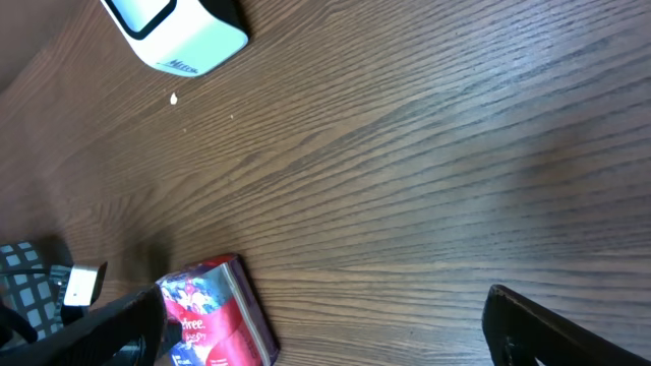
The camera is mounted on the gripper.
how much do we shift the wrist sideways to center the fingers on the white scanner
Estimate: 0.111 m to the left.
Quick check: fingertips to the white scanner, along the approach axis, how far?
About 0.212 m along the axis.
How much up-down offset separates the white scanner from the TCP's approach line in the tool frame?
0.070 m up in the wrist view.
